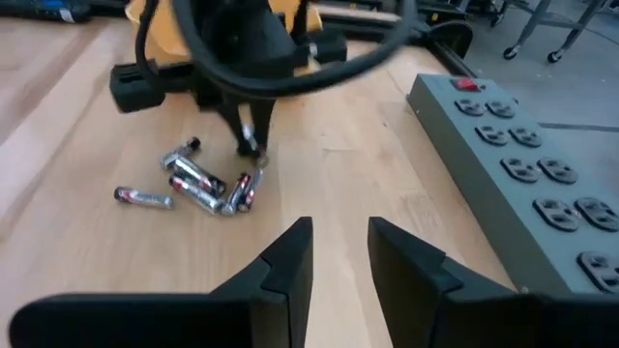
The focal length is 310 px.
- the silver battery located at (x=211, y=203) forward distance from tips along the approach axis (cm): 12.1
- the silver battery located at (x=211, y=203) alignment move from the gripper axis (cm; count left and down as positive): +8.8, +4.8
